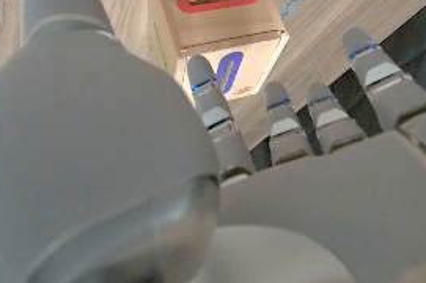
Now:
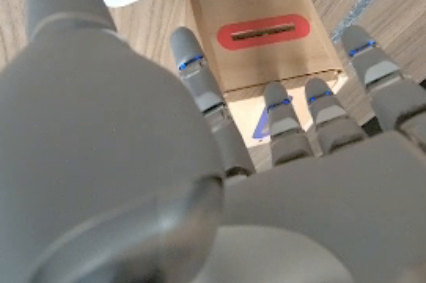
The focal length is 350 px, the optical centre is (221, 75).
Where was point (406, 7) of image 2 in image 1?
out of view
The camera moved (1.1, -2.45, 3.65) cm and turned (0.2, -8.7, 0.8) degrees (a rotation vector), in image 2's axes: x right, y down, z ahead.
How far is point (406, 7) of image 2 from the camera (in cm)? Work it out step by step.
In image 1: out of view, so can't triangulate
Estimated depth ≈ 34.6 cm
